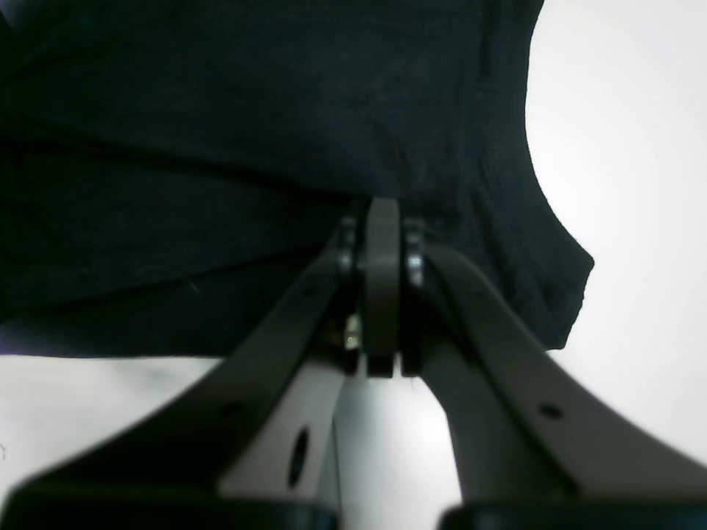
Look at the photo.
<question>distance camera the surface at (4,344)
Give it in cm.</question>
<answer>~18.6 centimeters.</answer>
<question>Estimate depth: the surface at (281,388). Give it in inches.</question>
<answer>~2.4 inches.</answer>
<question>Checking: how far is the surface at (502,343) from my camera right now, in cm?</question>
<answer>~6.9 centimeters.</answer>
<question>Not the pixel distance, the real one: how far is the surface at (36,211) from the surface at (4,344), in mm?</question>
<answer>~59 millimeters.</answer>
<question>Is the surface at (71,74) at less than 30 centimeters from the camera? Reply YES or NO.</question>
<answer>YES.</answer>
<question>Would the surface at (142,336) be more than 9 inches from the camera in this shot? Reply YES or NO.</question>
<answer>NO.</answer>
